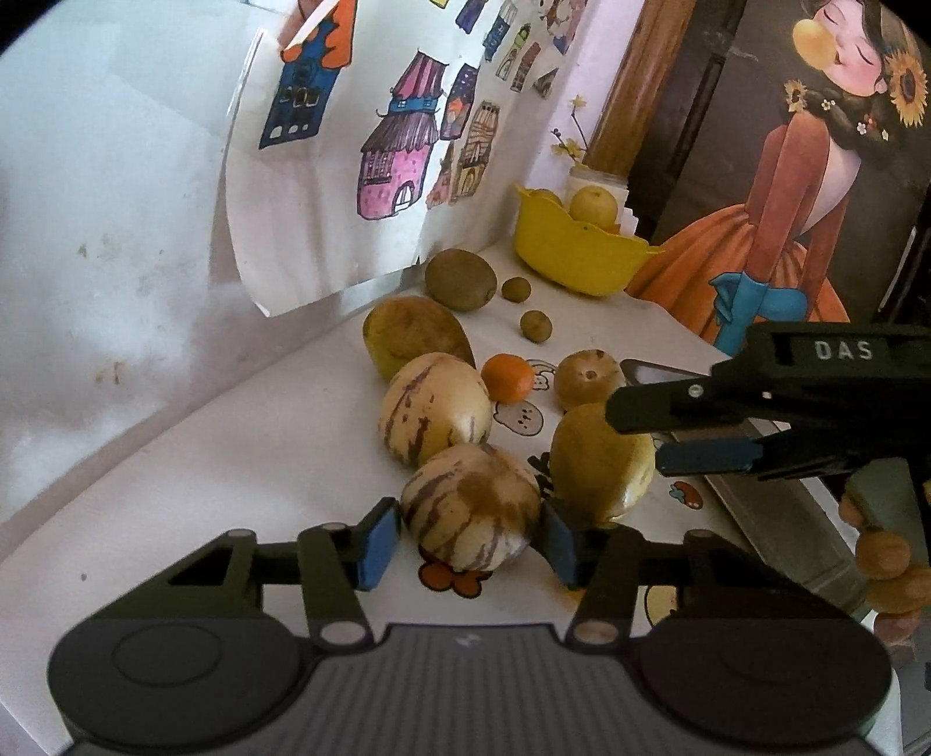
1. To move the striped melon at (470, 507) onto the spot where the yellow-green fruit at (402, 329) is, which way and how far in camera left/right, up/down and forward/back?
Left 3.4 centimetres; up 7.1 centimetres; forward 7.8 centimetres.
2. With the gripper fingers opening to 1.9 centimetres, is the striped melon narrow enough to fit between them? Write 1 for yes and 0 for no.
0
